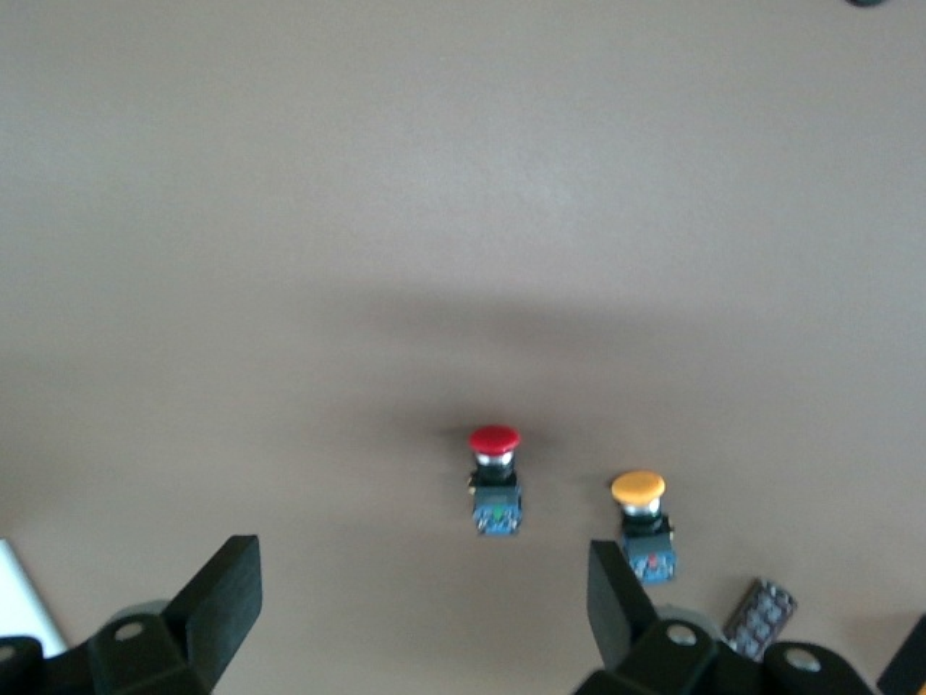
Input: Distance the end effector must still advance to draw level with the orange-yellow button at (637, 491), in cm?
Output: ~24.1cm
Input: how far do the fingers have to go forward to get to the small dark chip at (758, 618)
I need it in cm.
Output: ~24.3cm
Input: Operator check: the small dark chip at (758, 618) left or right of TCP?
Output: Right
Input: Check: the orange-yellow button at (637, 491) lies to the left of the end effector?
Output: No
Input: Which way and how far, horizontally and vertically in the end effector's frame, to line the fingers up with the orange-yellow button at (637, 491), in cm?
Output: Right by 13.9cm and down by 7.3cm
